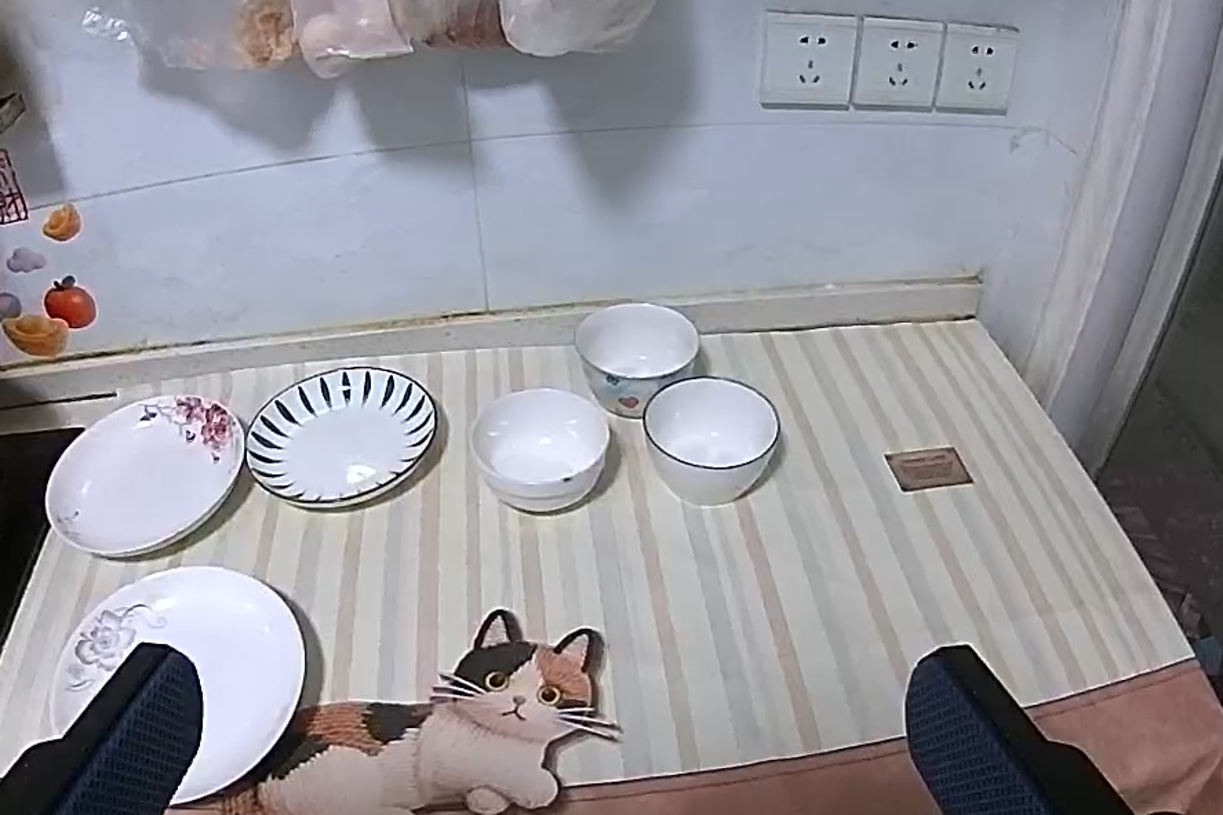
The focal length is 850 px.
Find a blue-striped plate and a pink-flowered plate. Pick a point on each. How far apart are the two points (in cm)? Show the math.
Blue-striped plate: pixel (346, 437), depth ≈ 74.8 cm
Pink-flowered plate: pixel (146, 495), depth ≈ 69.9 cm
Offset across the image ≈ 18.7 cm
Depth offset = 74.8 - 69.9 = 4.9 cm
Total distance = sqrt(offset across the image^2 + depth offset^2) = sqrt(18.7^2 + 4.9^2) = 19.3 cm
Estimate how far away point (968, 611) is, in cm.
57.7
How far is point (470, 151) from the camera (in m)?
0.70
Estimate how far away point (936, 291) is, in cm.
83.8
